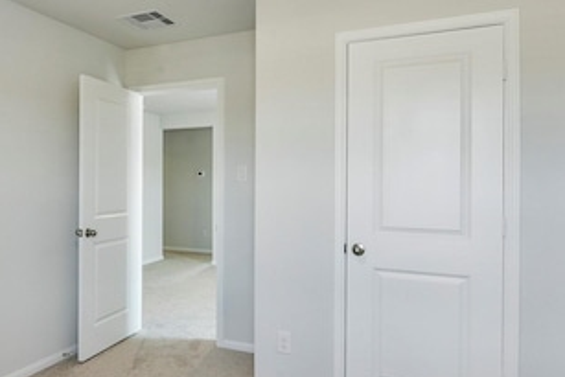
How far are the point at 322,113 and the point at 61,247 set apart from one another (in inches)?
81.6

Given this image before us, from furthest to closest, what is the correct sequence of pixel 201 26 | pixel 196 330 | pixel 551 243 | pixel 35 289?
pixel 196 330 > pixel 201 26 > pixel 35 289 > pixel 551 243

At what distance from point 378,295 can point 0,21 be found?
2.80m

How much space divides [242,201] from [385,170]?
1346 millimetres

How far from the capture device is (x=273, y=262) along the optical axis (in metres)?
2.79

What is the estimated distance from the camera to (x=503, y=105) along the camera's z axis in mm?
2457

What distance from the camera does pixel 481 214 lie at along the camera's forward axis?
8.19ft

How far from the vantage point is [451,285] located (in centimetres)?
256

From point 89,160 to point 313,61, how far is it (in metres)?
1.72

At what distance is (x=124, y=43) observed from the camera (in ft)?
12.1

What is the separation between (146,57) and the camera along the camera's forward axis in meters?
3.82

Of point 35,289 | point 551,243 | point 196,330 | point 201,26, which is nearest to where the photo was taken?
point 551,243

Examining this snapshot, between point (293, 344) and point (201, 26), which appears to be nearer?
point (293, 344)

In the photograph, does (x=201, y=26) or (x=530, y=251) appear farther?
(x=201, y=26)

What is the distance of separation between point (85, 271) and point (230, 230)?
1152 mm

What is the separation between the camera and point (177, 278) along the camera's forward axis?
6106mm

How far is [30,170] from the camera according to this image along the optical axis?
2.83 meters

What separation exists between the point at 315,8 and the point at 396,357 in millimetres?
1970

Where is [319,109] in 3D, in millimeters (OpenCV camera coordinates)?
(174, -454, 2684)

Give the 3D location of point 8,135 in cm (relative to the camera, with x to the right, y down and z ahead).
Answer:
(-178, -34, 265)

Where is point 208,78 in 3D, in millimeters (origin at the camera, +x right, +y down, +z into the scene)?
(-629, -904, 3660)

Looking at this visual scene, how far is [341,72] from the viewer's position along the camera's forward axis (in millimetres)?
2636

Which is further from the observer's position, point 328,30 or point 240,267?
point 240,267
